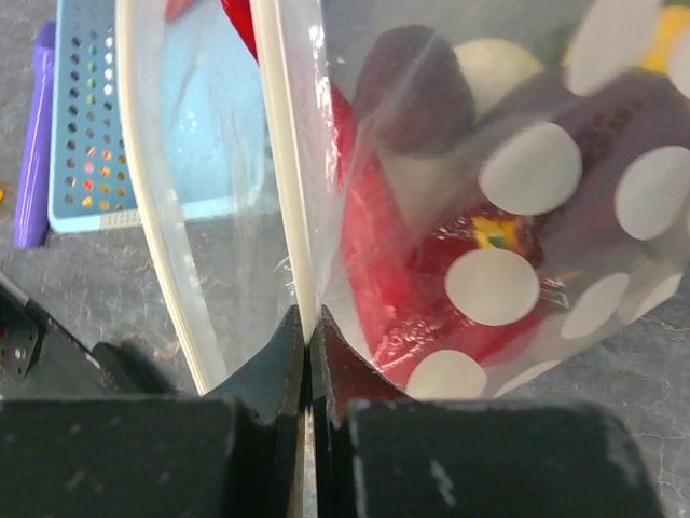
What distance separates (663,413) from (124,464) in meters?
0.28

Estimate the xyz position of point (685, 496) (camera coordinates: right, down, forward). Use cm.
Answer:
(16.5, 11.6, 23.7)

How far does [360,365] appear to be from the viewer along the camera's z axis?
0.10 meters

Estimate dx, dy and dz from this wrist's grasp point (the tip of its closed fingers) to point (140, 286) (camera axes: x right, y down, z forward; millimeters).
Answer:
(-175, 8, 265)

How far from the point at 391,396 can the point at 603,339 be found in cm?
21.7

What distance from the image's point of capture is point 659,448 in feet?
0.80

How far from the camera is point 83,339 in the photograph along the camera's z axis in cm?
44.6

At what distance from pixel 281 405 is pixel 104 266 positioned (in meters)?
0.43

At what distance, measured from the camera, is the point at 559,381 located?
26.4 cm

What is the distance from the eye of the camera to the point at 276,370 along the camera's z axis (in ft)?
0.30

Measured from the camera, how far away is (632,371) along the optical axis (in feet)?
0.82

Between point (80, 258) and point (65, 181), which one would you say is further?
point (80, 258)

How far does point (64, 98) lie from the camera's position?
360 mm

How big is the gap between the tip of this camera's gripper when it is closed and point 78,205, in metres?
0.30

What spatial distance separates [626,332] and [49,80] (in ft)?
1.74

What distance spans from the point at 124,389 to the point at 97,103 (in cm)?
24.5

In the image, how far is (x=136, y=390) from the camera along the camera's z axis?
371mm

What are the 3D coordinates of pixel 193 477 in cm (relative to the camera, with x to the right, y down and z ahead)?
(-1.0, 1.5, 3.0)

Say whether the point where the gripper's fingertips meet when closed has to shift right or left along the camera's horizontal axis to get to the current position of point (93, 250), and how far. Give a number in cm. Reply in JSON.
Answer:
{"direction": "left", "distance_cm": 24.0}

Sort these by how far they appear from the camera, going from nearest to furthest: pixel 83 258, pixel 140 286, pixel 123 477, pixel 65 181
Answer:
1. pixel 123 477
2. pixel 65 181
3. pixel 140 286
4. pixel 83 258

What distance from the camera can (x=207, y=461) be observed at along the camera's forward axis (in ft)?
0.10

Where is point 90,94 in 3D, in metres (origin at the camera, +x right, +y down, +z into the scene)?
(-0.217, -0.140, 0.381)

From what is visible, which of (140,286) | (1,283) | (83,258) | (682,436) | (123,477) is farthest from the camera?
(1,283)

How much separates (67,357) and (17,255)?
6.00 inches

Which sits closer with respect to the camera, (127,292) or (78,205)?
(78,205)

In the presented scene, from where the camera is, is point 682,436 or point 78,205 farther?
point 78,205

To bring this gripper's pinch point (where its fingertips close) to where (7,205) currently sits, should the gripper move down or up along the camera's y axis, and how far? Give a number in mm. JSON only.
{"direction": "up", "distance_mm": 81}
